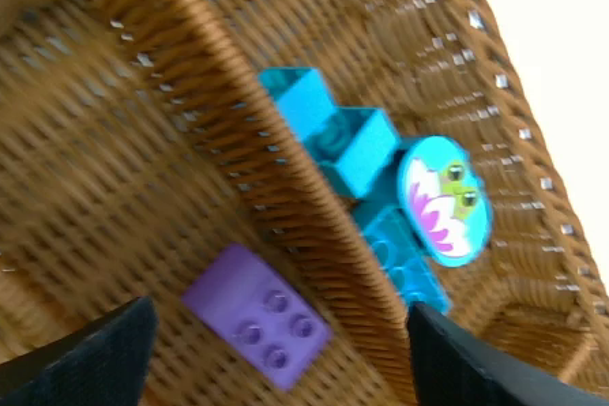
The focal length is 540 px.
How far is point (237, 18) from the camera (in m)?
0.204
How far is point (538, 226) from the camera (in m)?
0.252
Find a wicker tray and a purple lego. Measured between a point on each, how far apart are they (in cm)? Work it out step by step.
Wicker tray: at (75, 135), depth ≈ 17.8 cm
Purple lego: at (241, 299), depth ≈ 19.8 cm
Offset across the image ≈ 7.8 cm
Depth offset = 19.8 - 17.8 = 2.0 cm
Straight-line distance = √(offset across the image² + depth offset²) = √(7.8² + 2.0²) = 8.1 cm
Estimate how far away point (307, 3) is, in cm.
21.7
